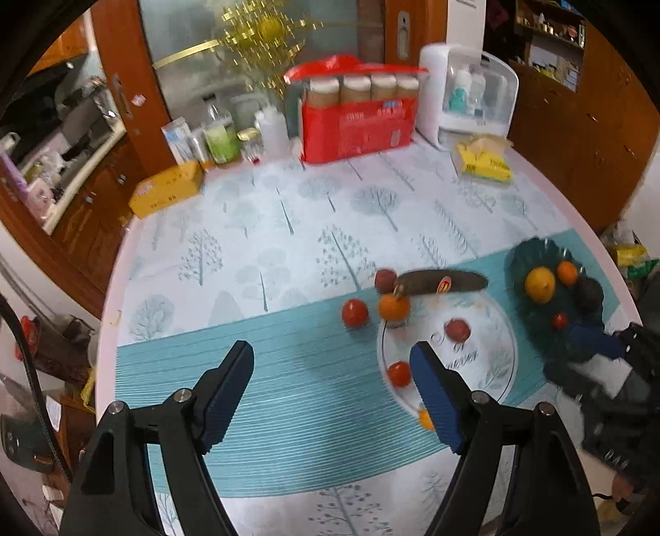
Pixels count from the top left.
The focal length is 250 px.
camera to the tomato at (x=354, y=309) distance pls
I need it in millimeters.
In this image, the depth of the tomato at (x=354, y=309) is roughly 295 mm.
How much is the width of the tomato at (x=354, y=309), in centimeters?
The real width of the tomato at (x=354, y=309) is roughly 3.2 cm.
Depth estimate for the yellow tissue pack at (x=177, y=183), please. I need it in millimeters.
The yellow tissue pack at (x=177, y=183) lies at roughly 458 mm from the camera.
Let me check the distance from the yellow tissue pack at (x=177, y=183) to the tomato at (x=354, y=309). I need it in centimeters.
From the yellow tissue pack at (x=177, y=183) to the tomato at (x=354, y=309) it is 46.8 cm.
